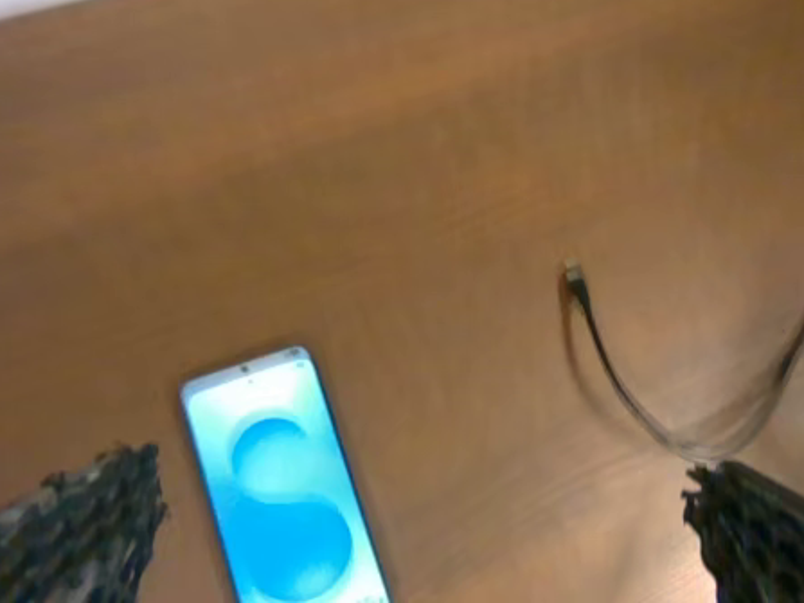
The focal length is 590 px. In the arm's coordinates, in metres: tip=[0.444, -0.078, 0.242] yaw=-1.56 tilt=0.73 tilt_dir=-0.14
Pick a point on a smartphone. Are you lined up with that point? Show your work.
Smartphone: at (270, 456)
Where the gripper would land, going straight down: (375, 451)
Error right in the image ≈ -0.058 m
Error up in the image ≈ -0.003 m
Image right, in the arm's axes = (cos(yaw), sin(yaw)) = (cos(-1.56), sin(-1.56)) = (0.011, -1.000)
Image up, in the arm's axes = (-sin(yaw), cos(yaw)) = (1.000, 0.011)
Move = error right × image right + error up × image up = -0.058 × (0.011, -1.000) + (-0.003) × (1.000, 0.011) = (-0.004, 0.058) m
New position = tip + move = (0.444, -0.078) + (-0.004, 0.058) = (0.440, -0.020) m
Distance to move = √((-0.004)² + 0.058²) = 0.058 m
Lined up (within 0.02 m)? 0.058 ≥ 0.02, so no
